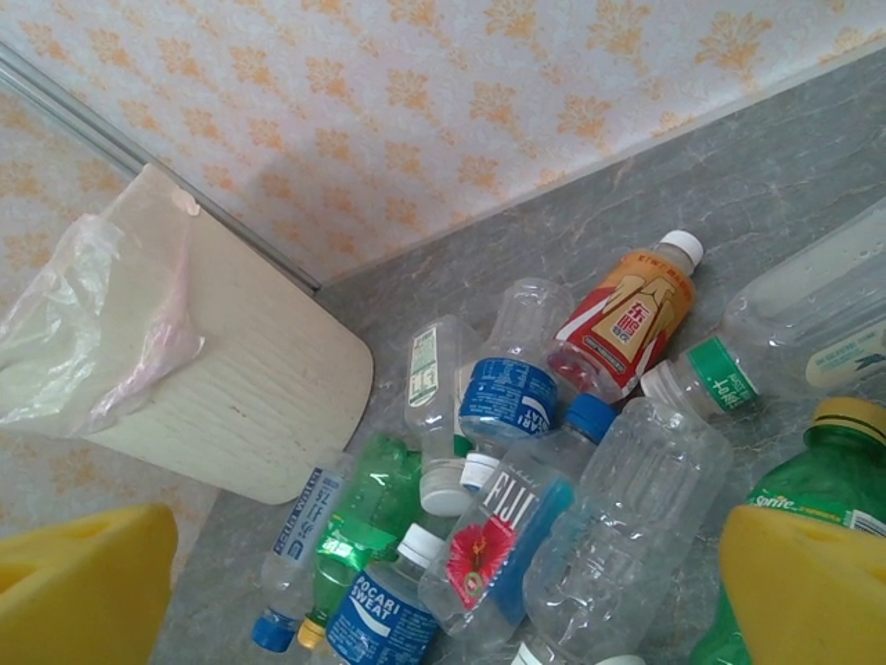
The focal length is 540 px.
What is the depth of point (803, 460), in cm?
23.3
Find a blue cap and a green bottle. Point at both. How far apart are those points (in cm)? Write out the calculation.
Blue cap: pixel (589, 414), depth ≈ 32.8 cm
Green bottle: pixel (832, 484), depth ≈ 21.4 cm
Gap in the image plane ≈ 6.9 cm
Depth gap = 32.8 − 21.4 = 11.4 cm
Straight-line distance = √(gap in the image plane² + depth gap²) = √(6.9² + 11.4²) = 13.3 cm
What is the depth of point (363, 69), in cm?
57.3
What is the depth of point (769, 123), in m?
0.417
